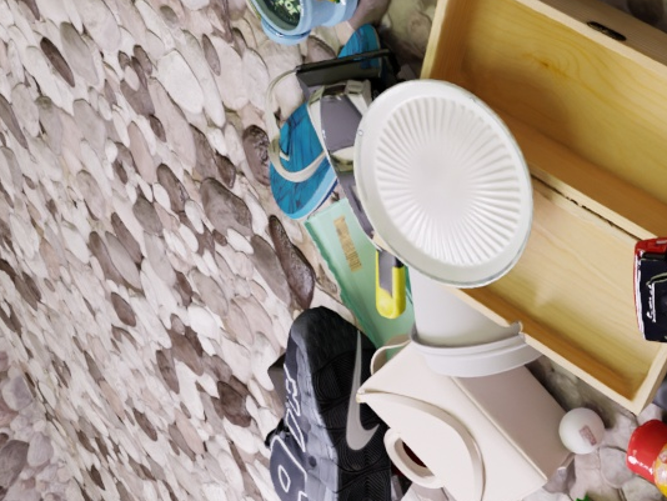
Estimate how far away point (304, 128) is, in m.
1.057
